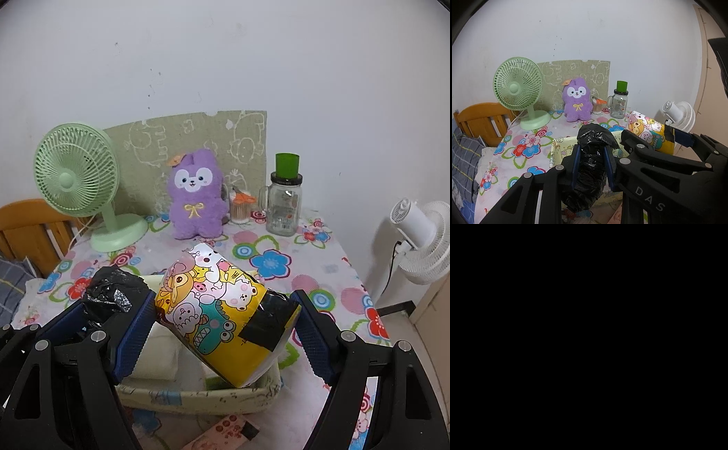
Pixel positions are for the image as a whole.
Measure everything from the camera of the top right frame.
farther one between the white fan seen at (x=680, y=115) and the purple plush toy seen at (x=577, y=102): The white fan.
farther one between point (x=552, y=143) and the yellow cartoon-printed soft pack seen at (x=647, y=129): Point (x=552, y=143).
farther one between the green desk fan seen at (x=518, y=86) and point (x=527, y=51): Point (x=527, y=51).
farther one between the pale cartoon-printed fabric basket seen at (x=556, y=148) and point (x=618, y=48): Point (x=618, y=48).
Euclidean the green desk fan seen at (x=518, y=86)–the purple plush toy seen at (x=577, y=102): 26 centimeters.
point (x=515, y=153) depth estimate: 30 centimeters.
